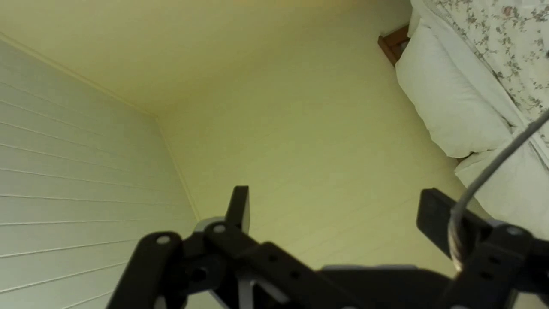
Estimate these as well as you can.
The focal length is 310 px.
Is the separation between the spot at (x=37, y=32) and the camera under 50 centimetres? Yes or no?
No.
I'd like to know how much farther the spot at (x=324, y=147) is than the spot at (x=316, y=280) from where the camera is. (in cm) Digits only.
183.8
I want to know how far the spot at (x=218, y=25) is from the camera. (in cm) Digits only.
160.3
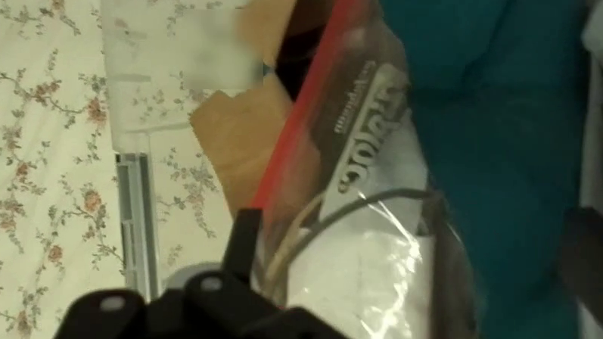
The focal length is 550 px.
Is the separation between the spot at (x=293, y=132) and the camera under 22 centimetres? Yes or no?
No.
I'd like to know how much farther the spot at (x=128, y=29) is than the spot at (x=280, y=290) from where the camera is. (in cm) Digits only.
7.6
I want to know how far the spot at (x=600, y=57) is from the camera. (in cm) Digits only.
24.4
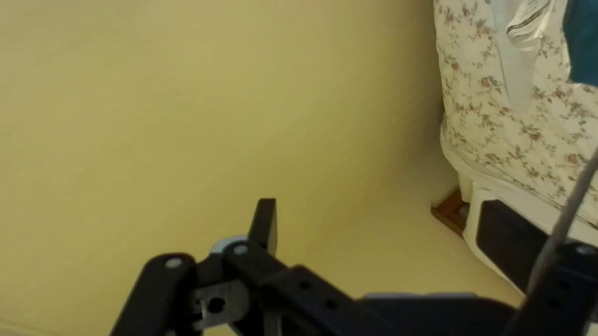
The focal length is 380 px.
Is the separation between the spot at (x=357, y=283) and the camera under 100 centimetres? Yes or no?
No.
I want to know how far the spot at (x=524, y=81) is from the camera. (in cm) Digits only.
110.1
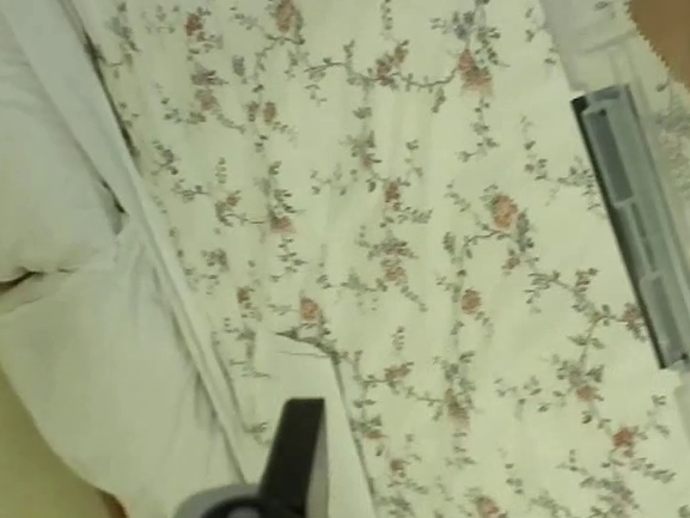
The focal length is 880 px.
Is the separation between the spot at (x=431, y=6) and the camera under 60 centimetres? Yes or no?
No.
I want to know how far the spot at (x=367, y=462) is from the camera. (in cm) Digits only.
110.8
